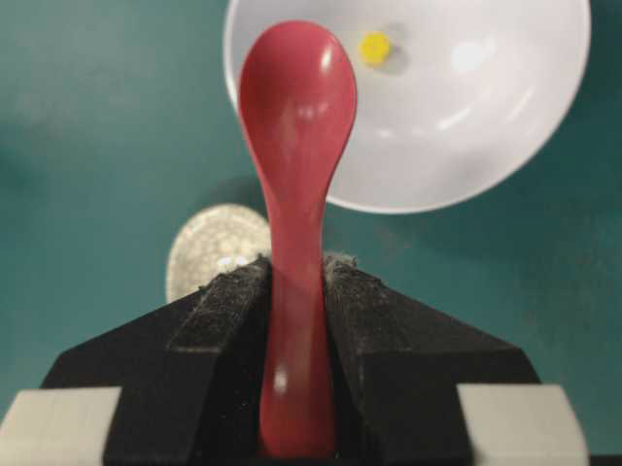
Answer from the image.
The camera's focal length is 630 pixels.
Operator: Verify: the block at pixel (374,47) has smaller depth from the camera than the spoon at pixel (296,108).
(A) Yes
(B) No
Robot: B
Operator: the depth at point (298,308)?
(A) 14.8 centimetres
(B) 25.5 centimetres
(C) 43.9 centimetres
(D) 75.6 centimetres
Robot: A
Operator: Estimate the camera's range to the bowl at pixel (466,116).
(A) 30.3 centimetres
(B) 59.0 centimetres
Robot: A
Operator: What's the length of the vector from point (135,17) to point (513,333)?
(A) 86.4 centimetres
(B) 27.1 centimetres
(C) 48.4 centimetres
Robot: B
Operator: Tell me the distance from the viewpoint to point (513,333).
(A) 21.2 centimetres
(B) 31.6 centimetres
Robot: B
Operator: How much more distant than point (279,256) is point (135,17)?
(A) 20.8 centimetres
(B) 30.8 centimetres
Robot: A
